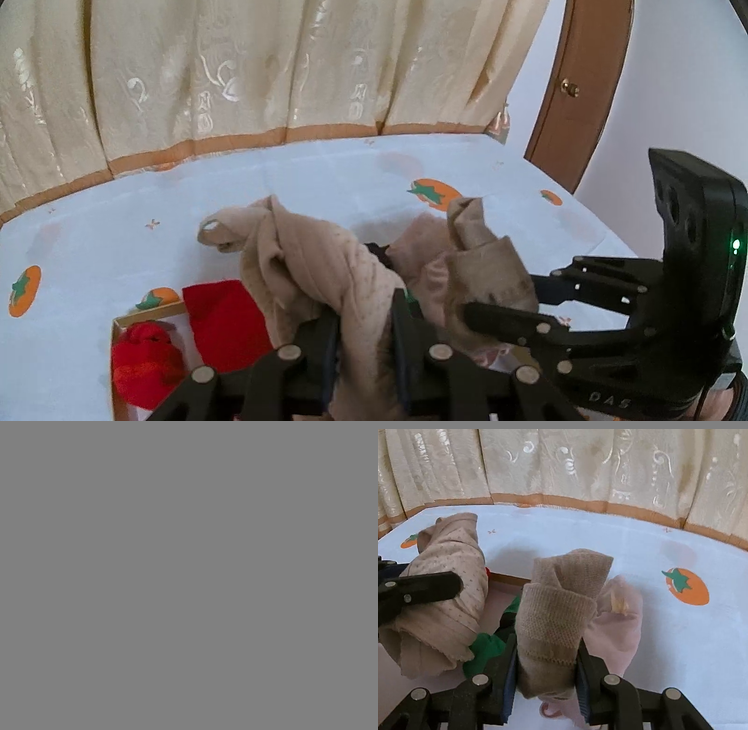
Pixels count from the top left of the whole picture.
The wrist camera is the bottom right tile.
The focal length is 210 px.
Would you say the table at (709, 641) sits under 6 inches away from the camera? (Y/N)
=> N.
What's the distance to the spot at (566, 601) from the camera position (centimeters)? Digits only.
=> 10.1
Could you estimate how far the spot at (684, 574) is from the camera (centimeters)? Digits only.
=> 30.0
